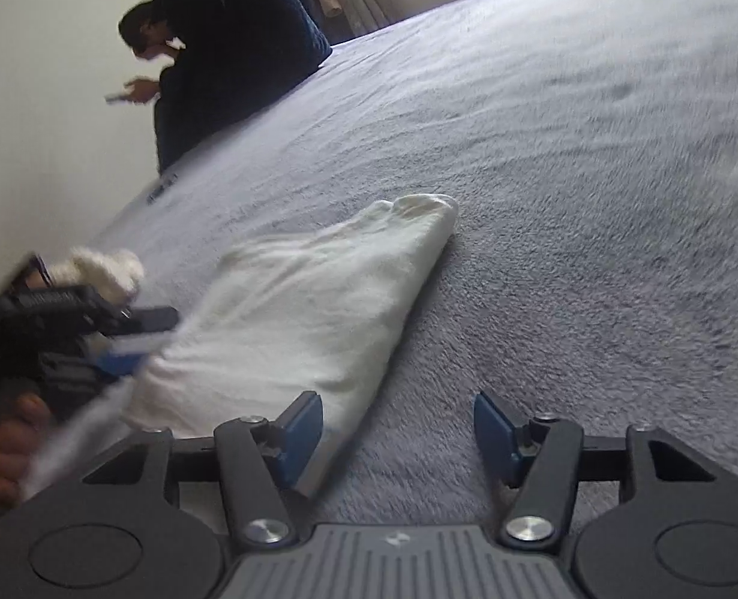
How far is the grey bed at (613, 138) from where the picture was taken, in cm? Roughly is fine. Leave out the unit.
25

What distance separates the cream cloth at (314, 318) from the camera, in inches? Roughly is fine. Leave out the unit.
8

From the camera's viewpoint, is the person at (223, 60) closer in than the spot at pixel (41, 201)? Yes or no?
yes

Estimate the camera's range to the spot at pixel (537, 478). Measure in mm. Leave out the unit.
69

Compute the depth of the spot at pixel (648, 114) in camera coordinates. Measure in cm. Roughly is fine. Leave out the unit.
25

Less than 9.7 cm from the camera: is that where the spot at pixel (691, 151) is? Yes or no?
no

